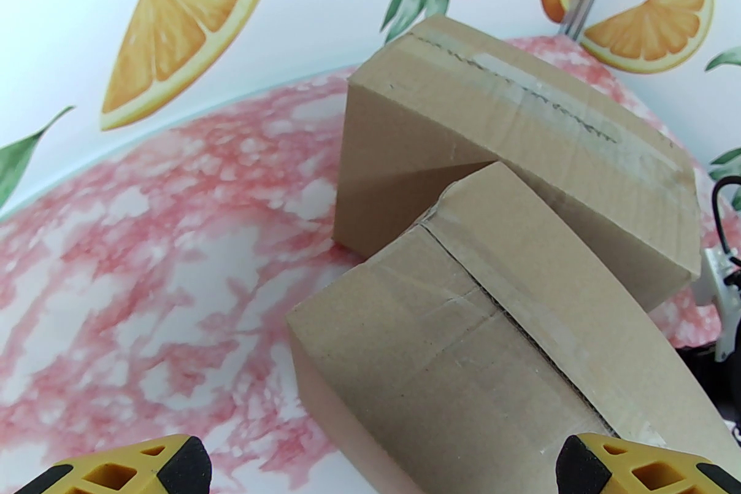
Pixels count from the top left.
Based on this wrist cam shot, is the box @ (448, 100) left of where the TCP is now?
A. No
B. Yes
A. No
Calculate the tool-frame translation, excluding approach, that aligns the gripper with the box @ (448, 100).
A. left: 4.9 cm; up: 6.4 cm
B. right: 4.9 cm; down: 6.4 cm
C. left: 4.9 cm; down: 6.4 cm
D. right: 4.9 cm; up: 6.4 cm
D. right: 4.9 cm; up: 6.4 cm
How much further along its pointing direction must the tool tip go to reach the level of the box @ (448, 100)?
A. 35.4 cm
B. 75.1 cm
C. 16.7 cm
C. 16.7 cm
